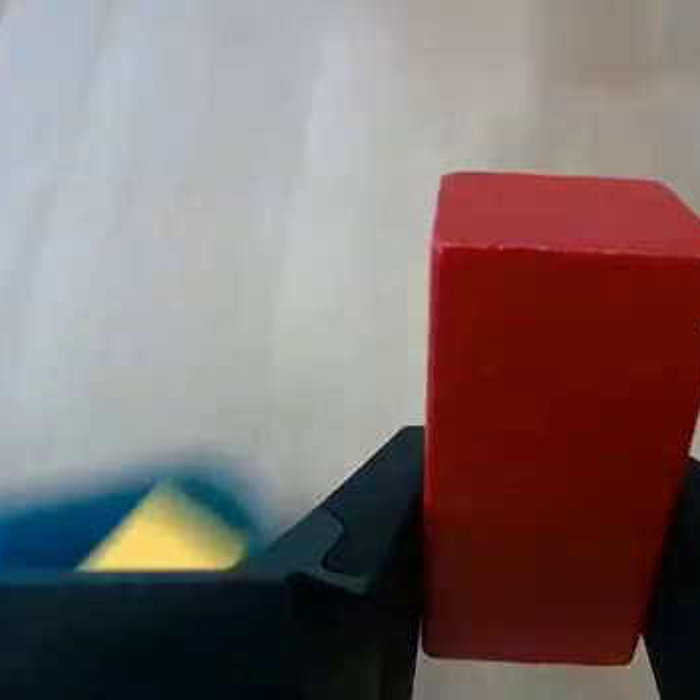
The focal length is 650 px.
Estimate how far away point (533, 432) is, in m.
0.07
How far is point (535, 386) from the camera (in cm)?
6.7
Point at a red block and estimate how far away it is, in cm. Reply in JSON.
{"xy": [583, 271], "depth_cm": 6.1}
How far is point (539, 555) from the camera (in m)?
0.08
